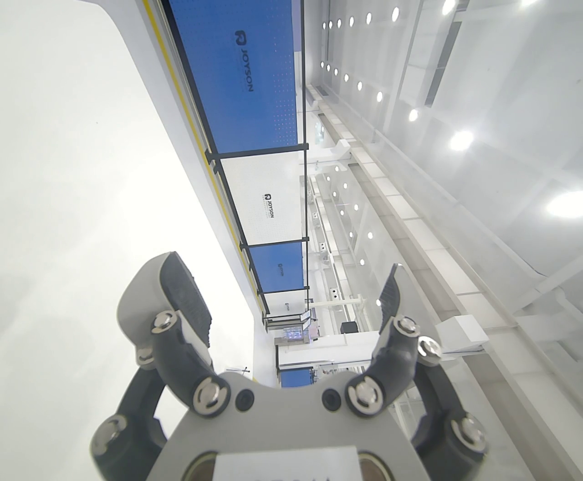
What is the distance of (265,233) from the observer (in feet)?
9.210

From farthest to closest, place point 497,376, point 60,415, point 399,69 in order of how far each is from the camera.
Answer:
point 399,69, point 497,376, point 60,415

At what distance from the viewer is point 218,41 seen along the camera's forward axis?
1572mm

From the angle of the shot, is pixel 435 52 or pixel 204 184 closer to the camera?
pixel 204 184

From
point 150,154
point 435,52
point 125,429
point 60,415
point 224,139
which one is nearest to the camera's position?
point 125,429

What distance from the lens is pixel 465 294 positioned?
109.95 inches

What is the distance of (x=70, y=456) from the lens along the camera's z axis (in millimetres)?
165

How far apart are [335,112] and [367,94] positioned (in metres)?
1.676

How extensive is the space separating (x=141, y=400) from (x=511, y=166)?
3523 millimetres

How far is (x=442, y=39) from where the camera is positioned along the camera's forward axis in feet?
8.702

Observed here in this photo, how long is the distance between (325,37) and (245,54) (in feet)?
19.138

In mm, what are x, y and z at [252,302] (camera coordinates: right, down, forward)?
(-562, 749, 3195)

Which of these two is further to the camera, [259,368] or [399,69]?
[399,69]

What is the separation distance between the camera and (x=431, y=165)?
10.903ft

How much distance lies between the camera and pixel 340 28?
4954mm

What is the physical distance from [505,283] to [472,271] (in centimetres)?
43.0

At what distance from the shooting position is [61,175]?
18.9cm

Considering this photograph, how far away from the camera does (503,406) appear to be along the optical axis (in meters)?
2.302

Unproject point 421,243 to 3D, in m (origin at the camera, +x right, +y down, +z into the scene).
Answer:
(2.190, -0.186, 3.364)

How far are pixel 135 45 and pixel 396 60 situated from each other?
4200 millimetres

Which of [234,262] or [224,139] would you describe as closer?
[224,139]

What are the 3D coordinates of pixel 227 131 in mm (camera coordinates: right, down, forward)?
(-585, -1196, 1988)

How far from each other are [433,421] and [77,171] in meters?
0.331
